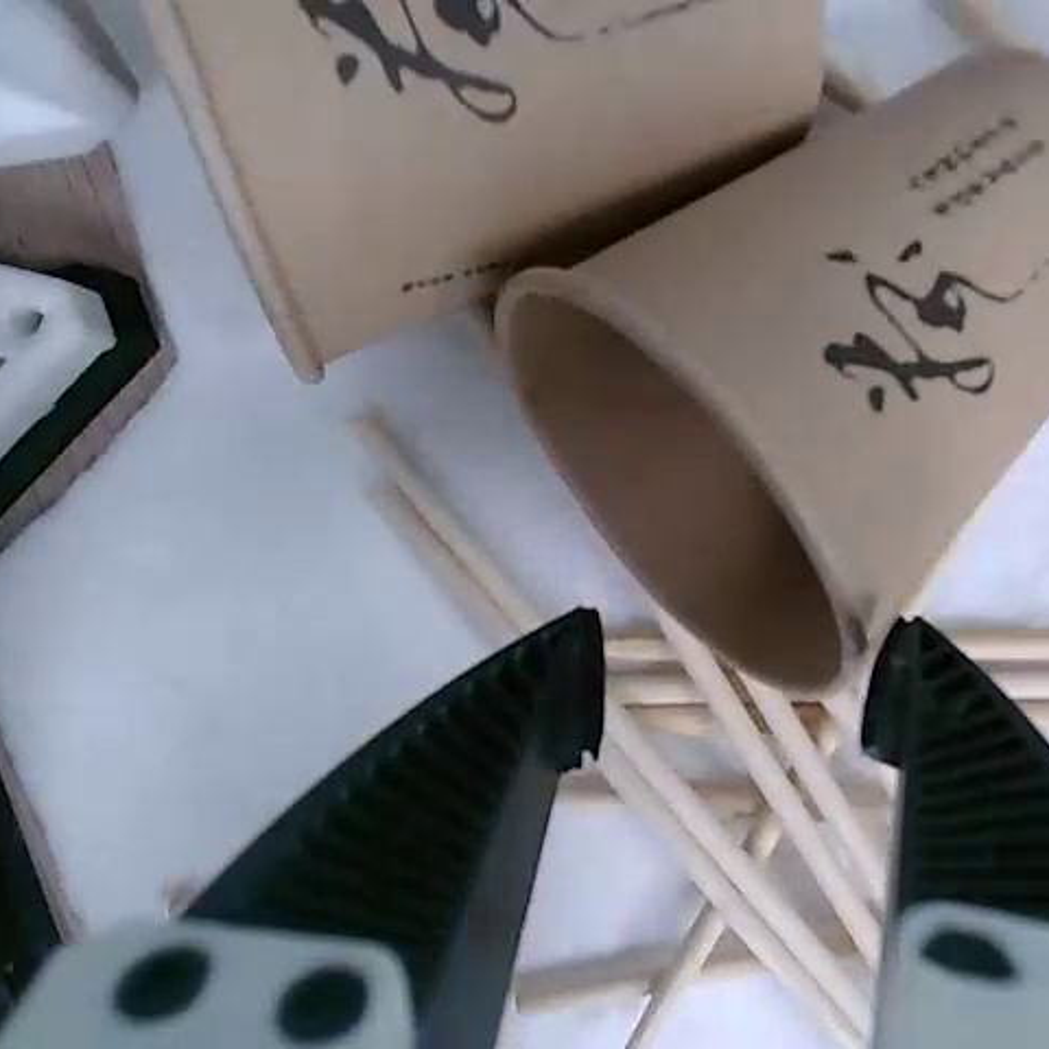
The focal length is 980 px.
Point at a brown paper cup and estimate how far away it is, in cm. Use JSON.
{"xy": [781, 392], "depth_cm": 11.8}
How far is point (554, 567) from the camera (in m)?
0.187
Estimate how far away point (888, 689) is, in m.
0.120
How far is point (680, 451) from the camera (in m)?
0.185
